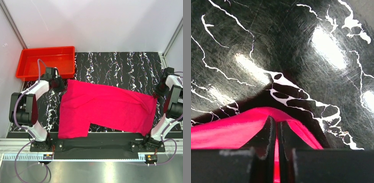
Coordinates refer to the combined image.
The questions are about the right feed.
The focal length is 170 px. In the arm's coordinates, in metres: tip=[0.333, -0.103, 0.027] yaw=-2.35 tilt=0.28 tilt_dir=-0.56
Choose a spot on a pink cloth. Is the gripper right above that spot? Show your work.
Pink cloth: pixel (202, 137)
Where the gripper would land: (278, 105)
Offset right in the image ≈ -0.082 m
Offset up in the image ≈ -0.040 m
Image right, in the arm's axes = (cos(yaw), sin(yaw)) = (cos(-2.35), sin(-2.35)) = (-0.703, -0.711)
Image up, in the arm's axes = (-sin(yaw), cos(yaw)) = (0.711, -0.703)
Move = offset right · image right + offset up · image up = -0.082 · (-0.703, -0.711) + (-0.040) · (0.711, -0.703) = (0.029, 0.086) m
Goal = tip + move = (0.333, -0.103) + (0.029, 0.086) = (0.362, -0.017) m
Length of the move = √(0.029² + 0.086²) = 0.091 m
Lined up (within 0.02 m)? 0.091 ≥ 0.02, so no
